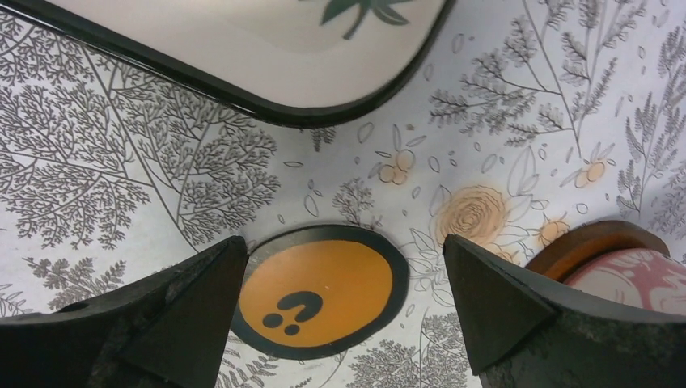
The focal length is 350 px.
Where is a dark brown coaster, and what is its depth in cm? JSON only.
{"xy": [591, 238], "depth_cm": 18.8}
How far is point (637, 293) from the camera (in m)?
0.164
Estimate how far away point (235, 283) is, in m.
0.134
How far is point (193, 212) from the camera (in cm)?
14.1
